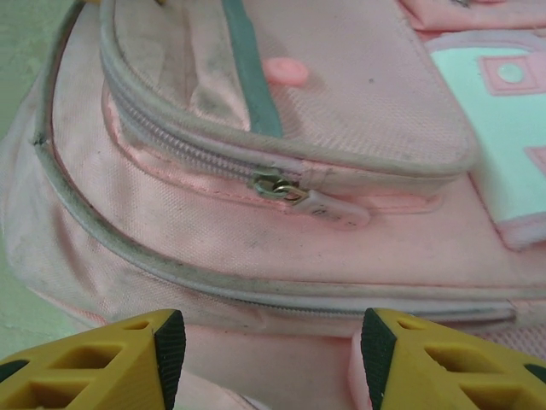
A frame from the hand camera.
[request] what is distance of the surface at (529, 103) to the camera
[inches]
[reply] 6.4 in
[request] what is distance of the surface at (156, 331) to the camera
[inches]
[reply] 3.0 in
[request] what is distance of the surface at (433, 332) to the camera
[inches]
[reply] 3.0 in
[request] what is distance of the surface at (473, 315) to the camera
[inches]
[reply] 4.7 in
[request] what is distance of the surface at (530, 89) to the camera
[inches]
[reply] 6.5 in
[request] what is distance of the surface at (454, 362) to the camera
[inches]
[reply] 2.8 in
